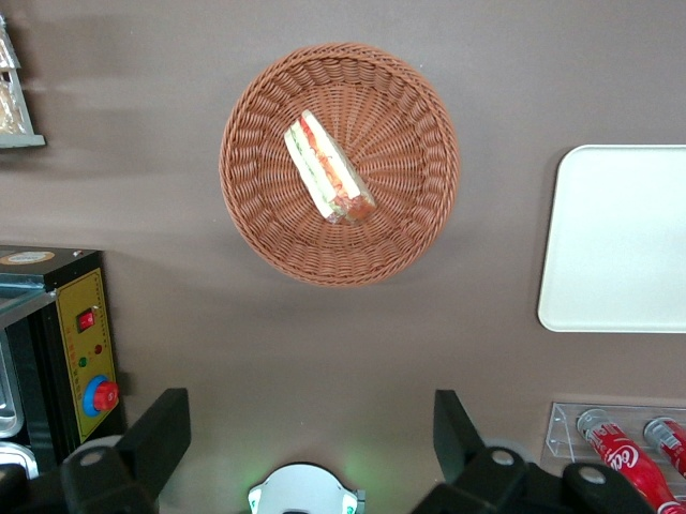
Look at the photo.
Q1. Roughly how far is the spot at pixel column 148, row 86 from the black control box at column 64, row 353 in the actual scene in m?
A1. 0.366

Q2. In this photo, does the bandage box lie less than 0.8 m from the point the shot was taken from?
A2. Not in view.

